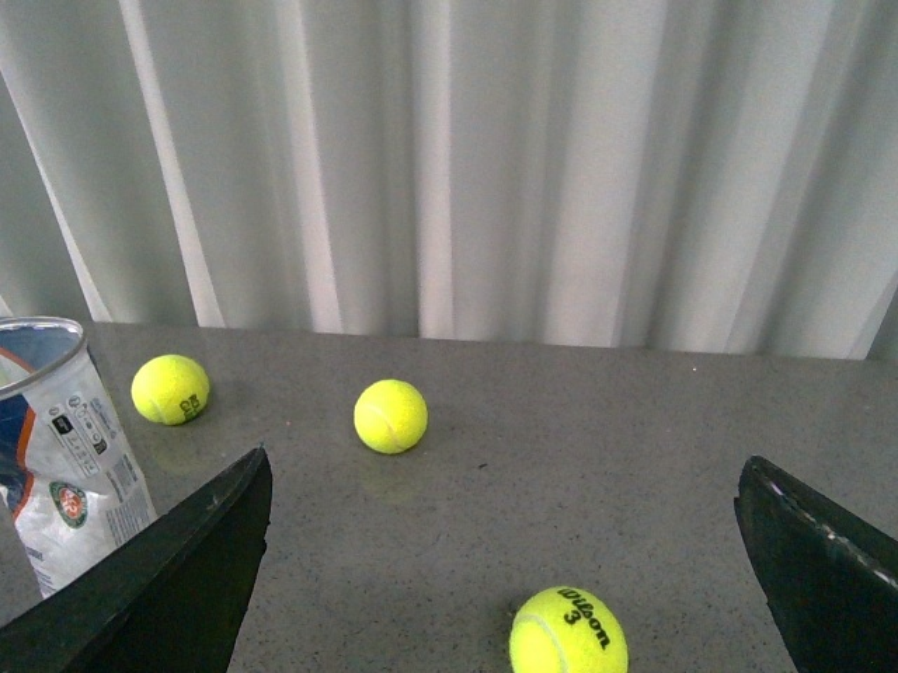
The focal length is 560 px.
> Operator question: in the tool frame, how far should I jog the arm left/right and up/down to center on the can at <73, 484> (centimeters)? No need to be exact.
In the gripper's own frame, pointing the fingers straight at the can at <73, 484> calls for a shift of 19 centimeters to the left and 12 centimeters down.
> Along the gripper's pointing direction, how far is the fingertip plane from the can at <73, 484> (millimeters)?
In the gripper's forward direction, the gap from the tips to the can at <73, 484> measures 116 millimeters.
